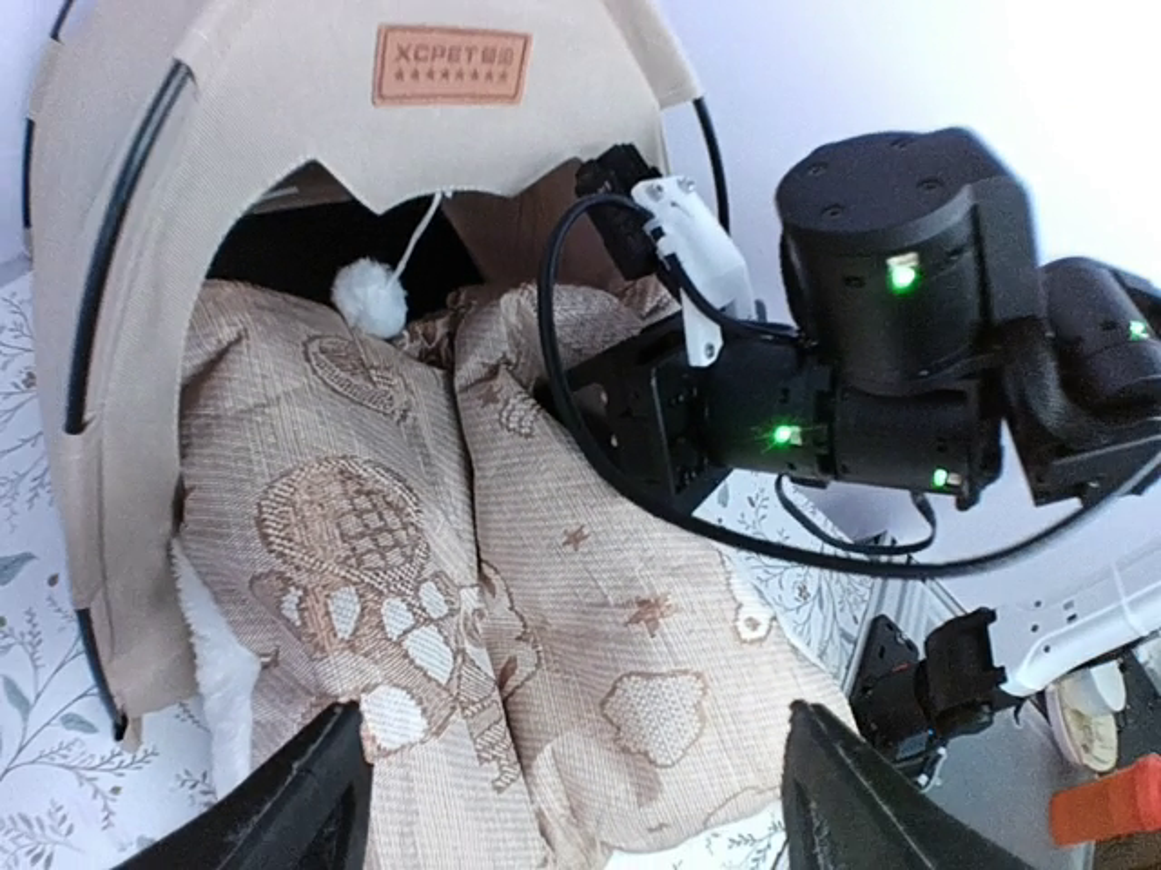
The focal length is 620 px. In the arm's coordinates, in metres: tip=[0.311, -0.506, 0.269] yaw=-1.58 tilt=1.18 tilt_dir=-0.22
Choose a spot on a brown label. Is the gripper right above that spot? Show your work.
Brown label: at (448, 66)
Going straight down, the gripper lands at: (406, 789)
Offset right in the picture ~ -0.059 m, after correcting for the viewing angle (in raw pixels, the point is right of the landing spot)
Offset up in the picture ~ 0.210 m
Picture right, in the arm's axes = (cos(yaw), sin(yaw)) = (cos(-1.58), sin(-1.58)) = (-0.009, -1.000)
Picture up, in the arm's axes = (-sin(yaw), cos(yaw)) = (1.000, -0.009)
Move = offset right * picture right + offset up * picture up = -0.059 * (-0.009, -1.000) + 0.210 * (1.000, -0.009) = (0.211, 0.057) m
Target = tip + move = (0.311, -0.506) + (0.211, 0.057) = (0.522, -0.449) m
Length of the move = sqrt(0.211**2 + 0.057**2) = 0.219 m
Lined up (within 0.02 m)? 0.219 >= 0.02, so no
